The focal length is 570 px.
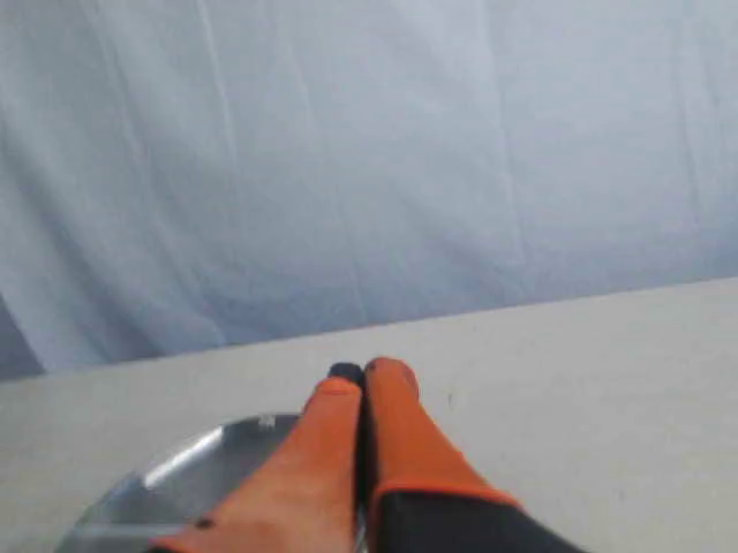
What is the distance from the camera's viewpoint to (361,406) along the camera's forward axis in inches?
3.76

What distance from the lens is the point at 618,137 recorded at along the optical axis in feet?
2.348

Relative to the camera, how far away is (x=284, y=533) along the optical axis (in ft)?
0.198

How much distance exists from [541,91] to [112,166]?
631 millimetres

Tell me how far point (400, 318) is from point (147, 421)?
381 mm

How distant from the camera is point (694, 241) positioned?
73.9cm

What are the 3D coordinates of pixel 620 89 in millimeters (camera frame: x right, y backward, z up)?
(308, -696, 198)

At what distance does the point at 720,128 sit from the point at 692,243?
0.147m

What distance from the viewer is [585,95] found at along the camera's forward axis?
706mm

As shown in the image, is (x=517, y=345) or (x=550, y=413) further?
(x=517, y=345)

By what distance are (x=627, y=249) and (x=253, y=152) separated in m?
0.534

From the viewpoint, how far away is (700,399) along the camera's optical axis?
0.453m

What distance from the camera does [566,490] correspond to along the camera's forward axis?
0.402 meters

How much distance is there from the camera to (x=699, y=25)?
0.661 m

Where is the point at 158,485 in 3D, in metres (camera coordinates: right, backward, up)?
(-0.190, -0.521, -0.212)

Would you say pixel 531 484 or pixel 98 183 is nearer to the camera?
pixel 531 484

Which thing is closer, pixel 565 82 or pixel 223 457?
pixel 223 457

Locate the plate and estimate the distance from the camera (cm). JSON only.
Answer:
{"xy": [173, 484], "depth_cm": 52.0}
